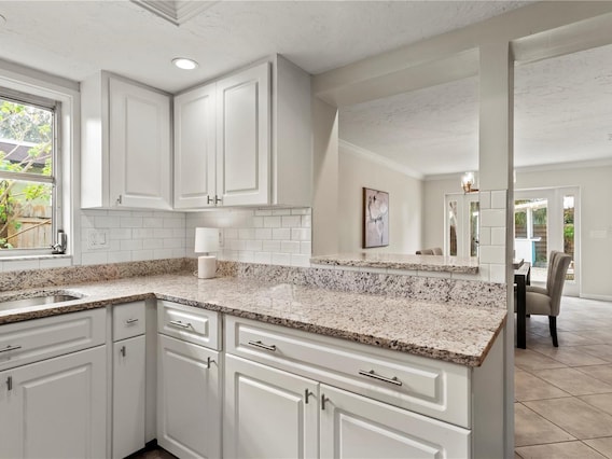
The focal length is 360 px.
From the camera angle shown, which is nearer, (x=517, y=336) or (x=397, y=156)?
(x=517, y=336)

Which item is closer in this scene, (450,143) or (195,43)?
(195,43)

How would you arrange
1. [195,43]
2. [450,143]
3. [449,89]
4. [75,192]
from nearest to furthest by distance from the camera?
[195,43], [75,192], [449,89], [450,143]

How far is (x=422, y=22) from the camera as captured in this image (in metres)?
1.73

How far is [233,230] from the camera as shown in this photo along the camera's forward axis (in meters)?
2.72

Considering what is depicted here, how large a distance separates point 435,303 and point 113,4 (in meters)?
2.03

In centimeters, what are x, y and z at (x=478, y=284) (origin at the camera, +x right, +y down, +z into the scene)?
(82, 26, 170)

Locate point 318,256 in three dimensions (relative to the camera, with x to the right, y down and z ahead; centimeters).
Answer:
(8, 18, 230)

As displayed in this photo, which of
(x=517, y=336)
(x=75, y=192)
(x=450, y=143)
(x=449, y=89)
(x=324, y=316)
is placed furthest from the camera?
(x=450, y=143)

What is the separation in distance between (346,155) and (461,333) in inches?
142

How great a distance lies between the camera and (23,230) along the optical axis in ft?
7.27

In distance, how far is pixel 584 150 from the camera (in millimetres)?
5176

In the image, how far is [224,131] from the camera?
227 centimetres

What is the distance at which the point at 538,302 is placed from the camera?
380 cm

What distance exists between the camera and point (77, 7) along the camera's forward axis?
1.59m

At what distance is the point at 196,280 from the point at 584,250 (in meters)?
6.45

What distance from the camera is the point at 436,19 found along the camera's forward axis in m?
1.71

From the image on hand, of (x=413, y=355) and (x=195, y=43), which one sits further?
(x=195, y=43)

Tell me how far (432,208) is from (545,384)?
4868 mm

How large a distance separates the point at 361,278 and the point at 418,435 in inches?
38.7

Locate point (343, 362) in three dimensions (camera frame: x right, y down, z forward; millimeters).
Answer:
(134, 484, 1302)

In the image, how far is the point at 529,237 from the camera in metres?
6.51

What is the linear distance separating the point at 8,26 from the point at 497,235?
8.38ft
